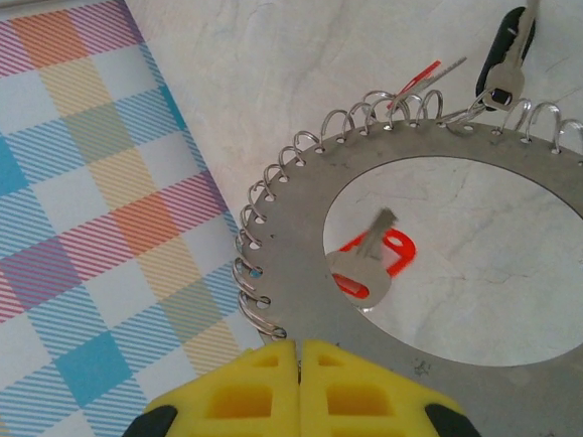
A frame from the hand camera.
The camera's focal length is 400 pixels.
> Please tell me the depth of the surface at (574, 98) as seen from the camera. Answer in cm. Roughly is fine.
~19 centimeters
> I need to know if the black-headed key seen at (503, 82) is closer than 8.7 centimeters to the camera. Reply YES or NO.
NO
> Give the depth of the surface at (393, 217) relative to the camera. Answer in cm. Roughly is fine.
~33 centimeters
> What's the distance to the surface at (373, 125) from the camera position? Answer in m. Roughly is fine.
~0.16 meters
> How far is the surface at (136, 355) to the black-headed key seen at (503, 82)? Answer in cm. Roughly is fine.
~66 centimeters
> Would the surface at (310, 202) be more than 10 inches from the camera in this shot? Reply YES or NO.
NO
